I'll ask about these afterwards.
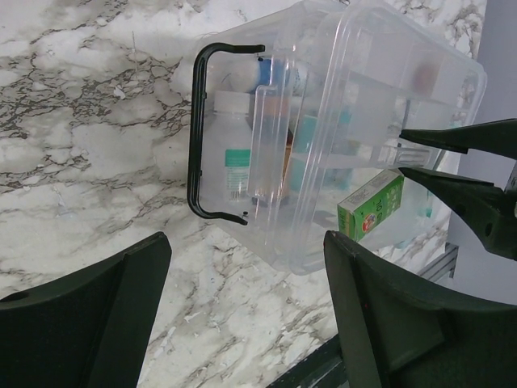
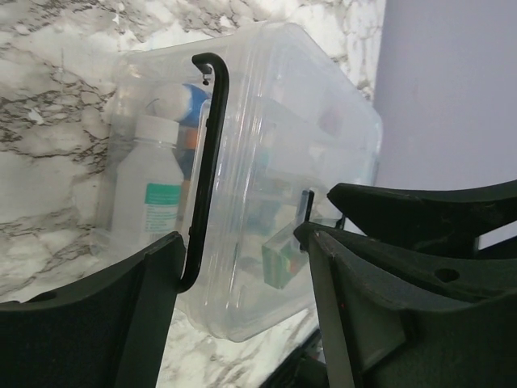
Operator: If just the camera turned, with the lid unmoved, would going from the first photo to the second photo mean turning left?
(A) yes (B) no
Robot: B
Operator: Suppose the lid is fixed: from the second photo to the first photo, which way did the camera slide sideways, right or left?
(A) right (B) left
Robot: B
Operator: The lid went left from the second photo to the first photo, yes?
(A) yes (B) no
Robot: B
